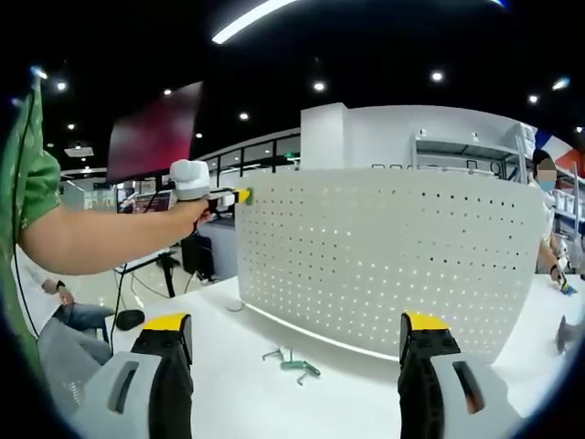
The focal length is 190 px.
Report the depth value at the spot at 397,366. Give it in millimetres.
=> About 273 mm
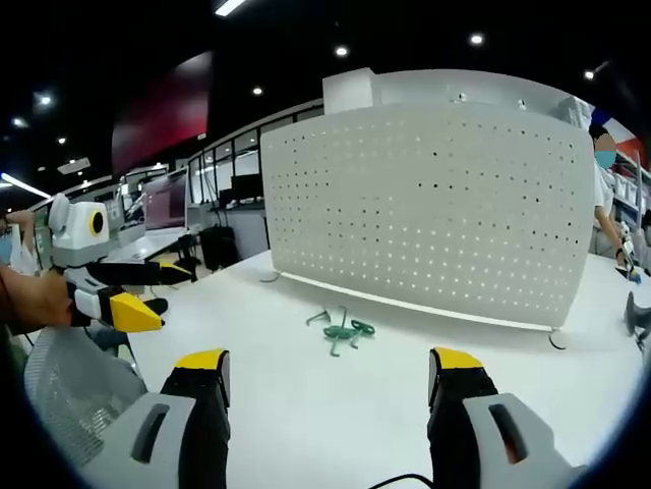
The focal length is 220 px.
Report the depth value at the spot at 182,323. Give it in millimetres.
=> About 353 mm
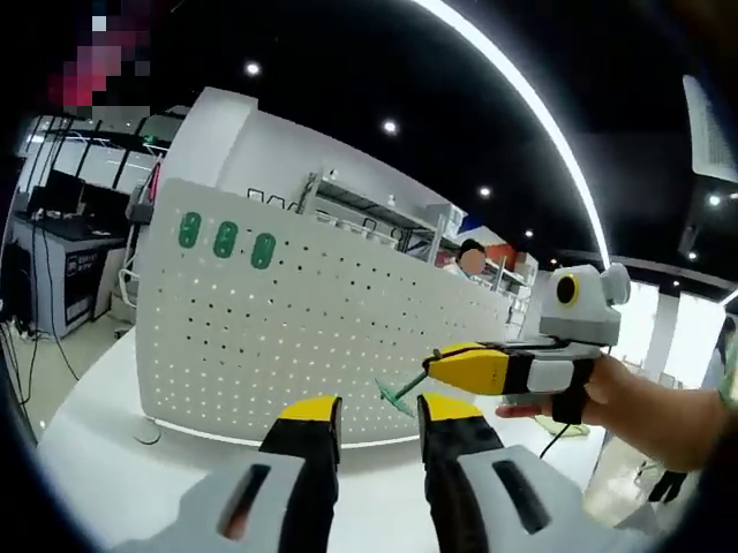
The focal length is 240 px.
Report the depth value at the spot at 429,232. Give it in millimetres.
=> About 2890 mm
